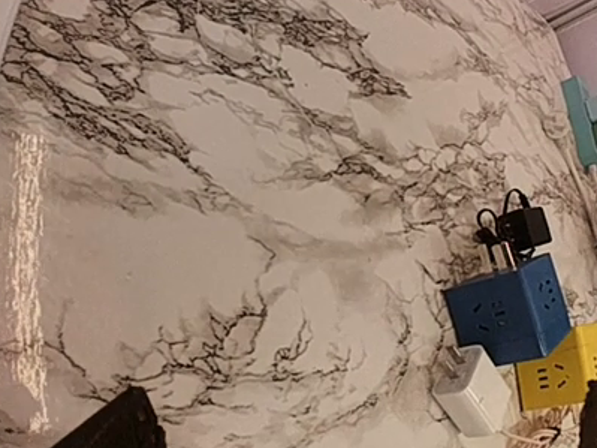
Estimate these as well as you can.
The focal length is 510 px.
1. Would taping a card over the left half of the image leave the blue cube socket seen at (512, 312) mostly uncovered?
yes
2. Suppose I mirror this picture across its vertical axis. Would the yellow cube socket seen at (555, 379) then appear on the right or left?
left
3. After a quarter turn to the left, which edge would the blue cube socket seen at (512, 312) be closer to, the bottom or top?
top
